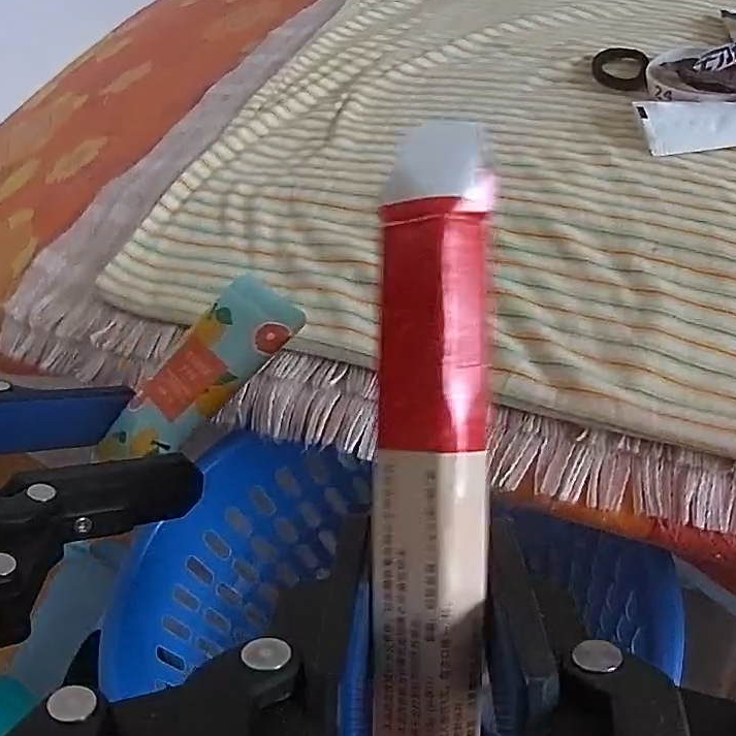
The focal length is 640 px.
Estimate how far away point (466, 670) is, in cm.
9.2
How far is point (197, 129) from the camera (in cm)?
41.1
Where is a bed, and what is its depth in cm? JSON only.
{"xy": [51, 166], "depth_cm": 50.0}
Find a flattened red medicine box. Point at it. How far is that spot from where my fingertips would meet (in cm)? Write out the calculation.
Where the fingertips would meet: at (421, 542), depth ≈ 12.9 cm
Flattened red medicine box: at (433, 476), depth ≈ 9.4 cm
Forward = object depth - fingertip depth = 9.4 - 12.9 = -3.5 cm
Right of the fingertips ≈ 0.1 cm
Down from the fingertips ≈ -2.0 cm
Straight-line distance = √(forward² + right² + down²) = √((-3.5)² + 0.1² + (-2.0)²) = 4.0 cm
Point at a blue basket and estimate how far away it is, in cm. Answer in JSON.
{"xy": [226, 558], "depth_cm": 33.3}
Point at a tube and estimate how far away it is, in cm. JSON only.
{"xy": [205, 378], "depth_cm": 17.4}
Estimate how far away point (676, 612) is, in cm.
21.1
